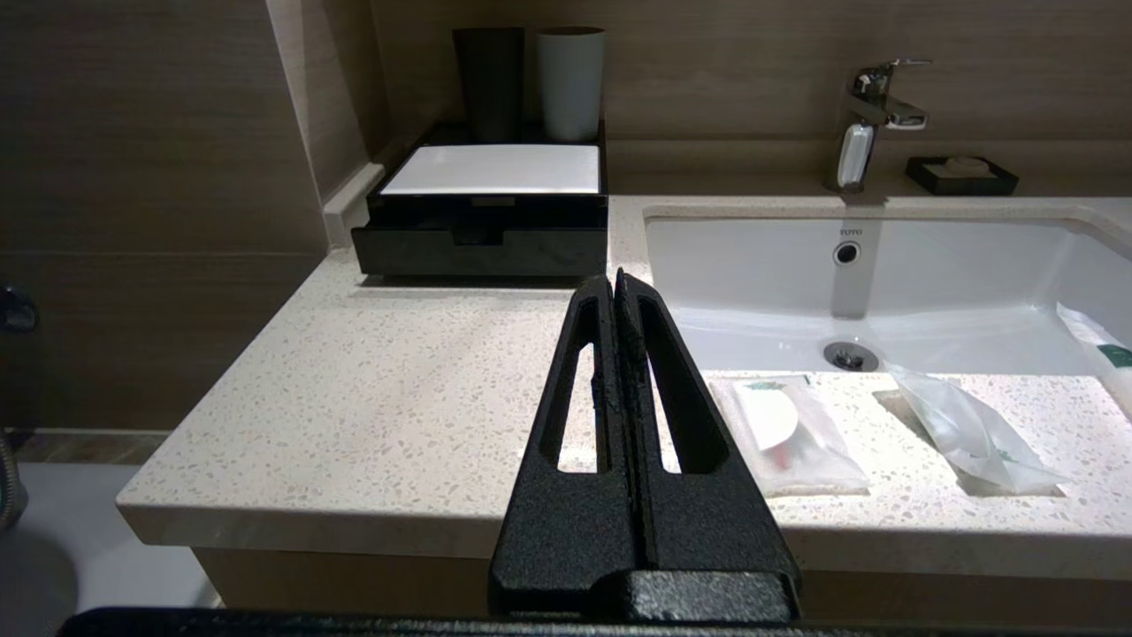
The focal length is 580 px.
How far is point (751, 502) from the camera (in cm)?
8.0
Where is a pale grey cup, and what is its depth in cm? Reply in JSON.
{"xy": [571, 45], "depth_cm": 57.3}
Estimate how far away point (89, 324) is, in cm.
64.3
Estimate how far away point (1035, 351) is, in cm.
62.3
